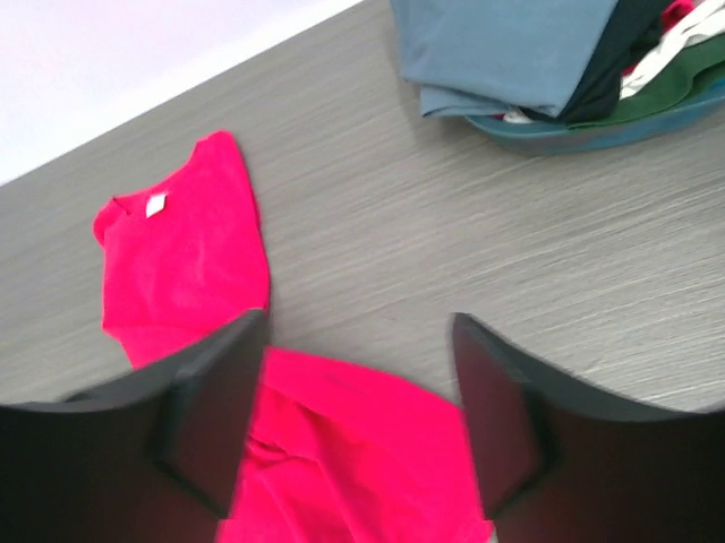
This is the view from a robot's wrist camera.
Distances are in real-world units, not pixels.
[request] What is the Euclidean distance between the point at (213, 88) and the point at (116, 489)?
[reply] 64.4 centimeters
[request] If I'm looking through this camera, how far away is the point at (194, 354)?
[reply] 10.2 centimeters
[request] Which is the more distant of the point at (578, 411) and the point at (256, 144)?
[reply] the point at (256, 144)
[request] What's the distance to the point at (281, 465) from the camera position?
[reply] 37.6 centimeters
